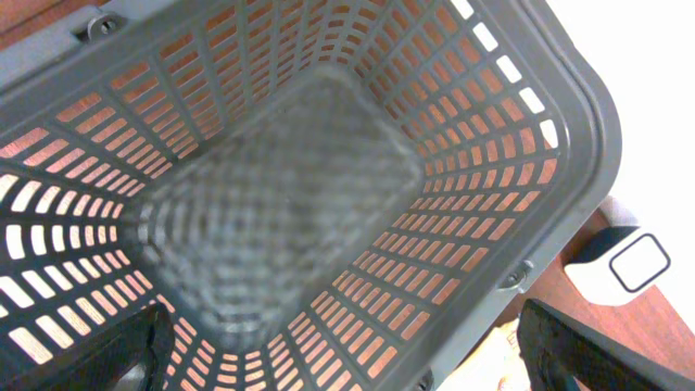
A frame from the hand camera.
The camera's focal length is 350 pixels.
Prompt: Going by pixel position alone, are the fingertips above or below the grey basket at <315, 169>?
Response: below

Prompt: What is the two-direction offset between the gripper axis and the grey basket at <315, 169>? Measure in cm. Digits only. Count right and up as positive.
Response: -4.4, -10.3

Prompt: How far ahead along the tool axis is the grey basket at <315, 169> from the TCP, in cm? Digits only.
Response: 36.6

